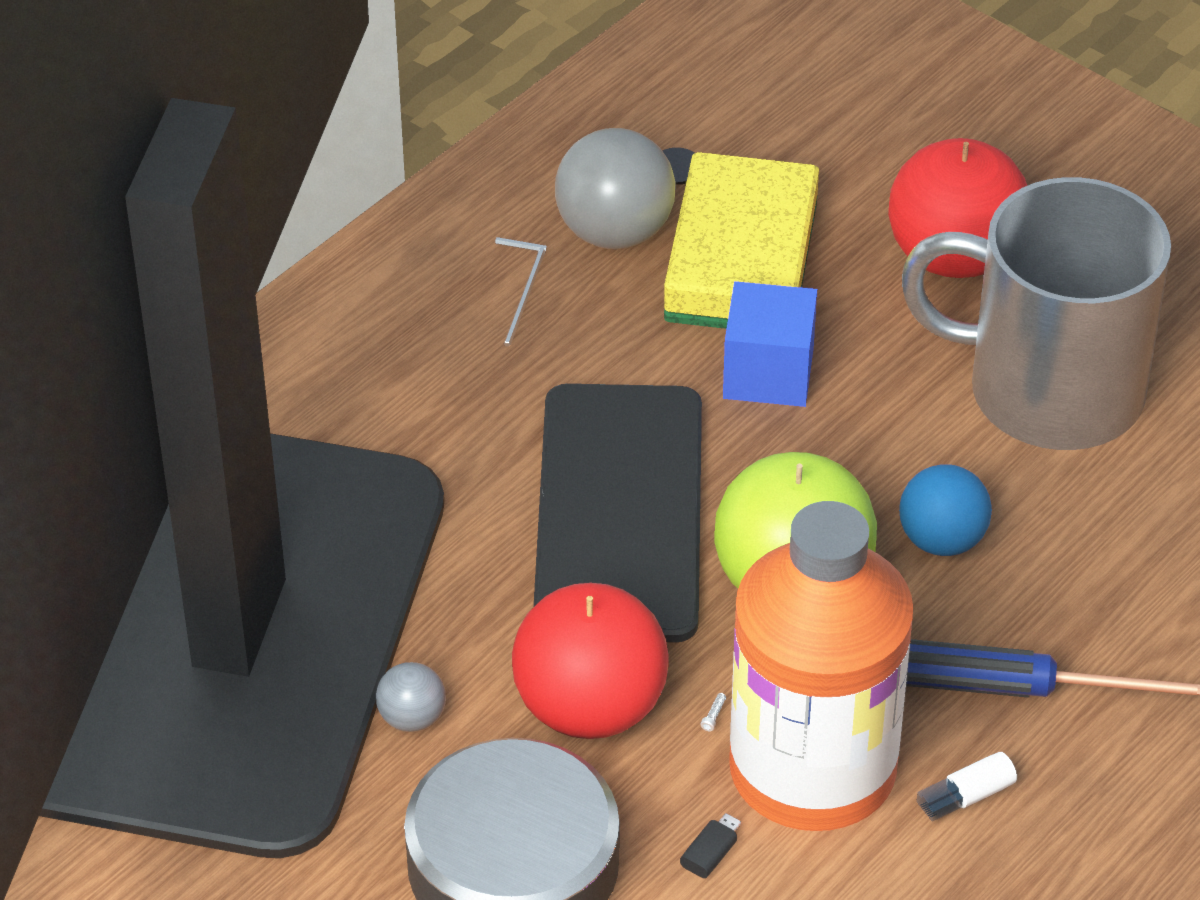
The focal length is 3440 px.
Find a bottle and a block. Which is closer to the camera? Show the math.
Bottle: pixel (819, 674), depth ≈ 132.3 cm
Block: pixel (769, 343), depth ≈ 153.1 cm
Comparison: 132.3 < 153.1
Answer: bottle
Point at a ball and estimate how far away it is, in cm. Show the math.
Position in the image: (945, 510)
Edge pixels: (913, 477), (977, 542)
Size in the image = sqrt((977 - 913)^2 + (542 - 477)^2) = 91 px
True size ≈ 3.9 cm
Distance = focal length * true size / size in the image = 3440 * 3.9 / 91 = 147.4 cm
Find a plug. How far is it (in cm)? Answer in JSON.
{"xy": [710, 846], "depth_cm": 138.2}
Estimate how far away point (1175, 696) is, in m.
1.444
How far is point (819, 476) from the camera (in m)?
1.444
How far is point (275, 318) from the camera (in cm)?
159.6
